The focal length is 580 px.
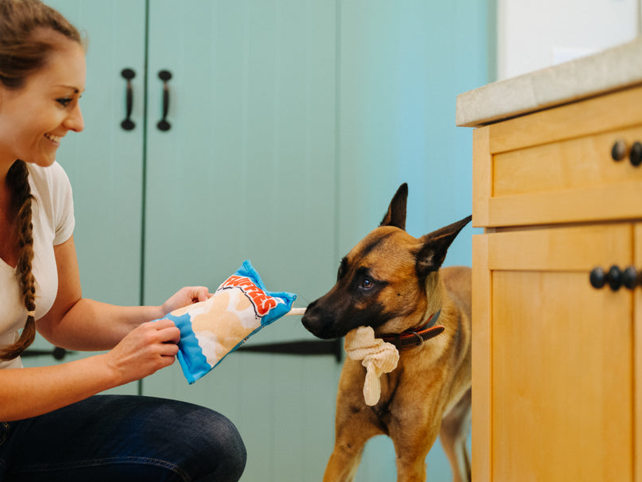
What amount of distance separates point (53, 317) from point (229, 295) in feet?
1.52

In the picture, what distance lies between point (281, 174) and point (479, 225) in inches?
41.3

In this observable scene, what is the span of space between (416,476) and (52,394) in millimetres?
843

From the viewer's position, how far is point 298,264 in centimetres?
204

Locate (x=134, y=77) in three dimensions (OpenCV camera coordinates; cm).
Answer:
(-62, -54, 189)

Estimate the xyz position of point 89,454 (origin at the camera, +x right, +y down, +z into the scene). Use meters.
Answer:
(-0.43, 0.39, 1.05)

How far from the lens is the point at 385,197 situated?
2100 millimetres

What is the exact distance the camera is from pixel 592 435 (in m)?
0.89

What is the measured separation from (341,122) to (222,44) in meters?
0.49

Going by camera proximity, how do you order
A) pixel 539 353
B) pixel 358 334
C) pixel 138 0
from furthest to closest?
pixel 138 0 → pixel 358 334 → pixel 539 353

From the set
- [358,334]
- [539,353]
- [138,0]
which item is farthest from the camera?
[138,0]

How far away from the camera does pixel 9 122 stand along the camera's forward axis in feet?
3.16

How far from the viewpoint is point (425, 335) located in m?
1.36

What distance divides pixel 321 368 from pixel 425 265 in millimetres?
840

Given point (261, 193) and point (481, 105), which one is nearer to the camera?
point (481, 105)

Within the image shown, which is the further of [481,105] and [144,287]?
[144,287]

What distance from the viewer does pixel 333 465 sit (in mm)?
1427

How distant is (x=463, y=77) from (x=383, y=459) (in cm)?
143

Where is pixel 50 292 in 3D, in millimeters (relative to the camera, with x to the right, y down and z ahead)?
(-532, 100, 1121)

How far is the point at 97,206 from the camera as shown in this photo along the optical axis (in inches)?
74.6

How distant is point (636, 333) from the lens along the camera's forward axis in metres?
0.83

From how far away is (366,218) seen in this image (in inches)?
82.4

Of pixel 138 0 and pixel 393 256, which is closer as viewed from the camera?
pixel 393 256
